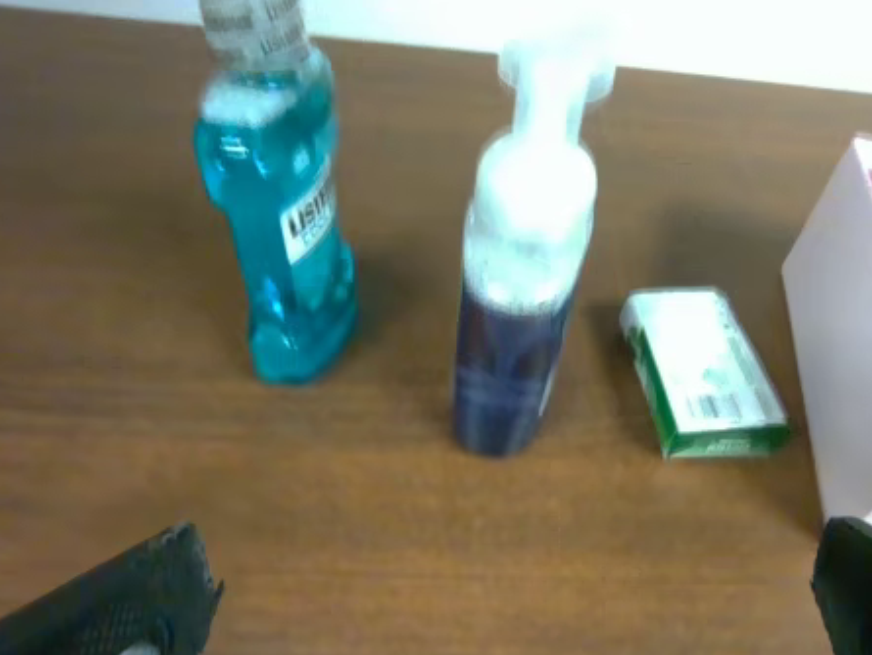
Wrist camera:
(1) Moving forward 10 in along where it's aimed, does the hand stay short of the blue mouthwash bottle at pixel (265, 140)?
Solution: No
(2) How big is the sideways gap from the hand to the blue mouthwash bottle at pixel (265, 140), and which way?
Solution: 86 mm to the left
